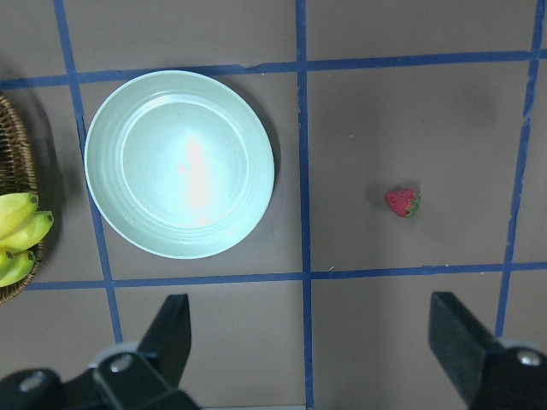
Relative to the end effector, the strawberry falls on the right.
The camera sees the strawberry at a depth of 42.7cm.
